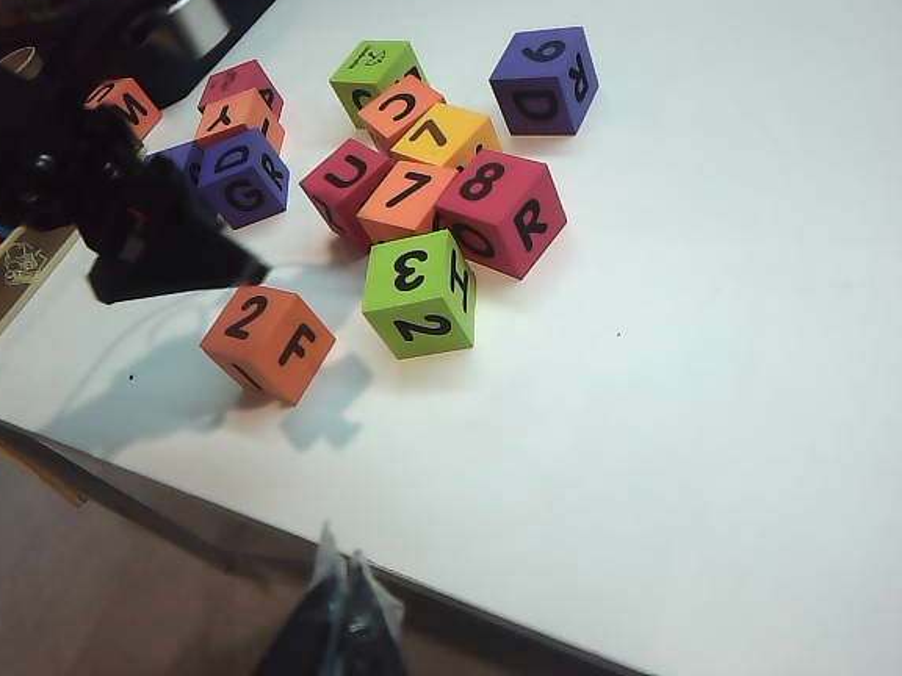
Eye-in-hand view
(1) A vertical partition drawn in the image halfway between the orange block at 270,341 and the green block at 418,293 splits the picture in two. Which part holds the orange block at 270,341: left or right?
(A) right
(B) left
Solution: B
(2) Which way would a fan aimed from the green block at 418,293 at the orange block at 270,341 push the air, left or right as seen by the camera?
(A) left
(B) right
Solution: A
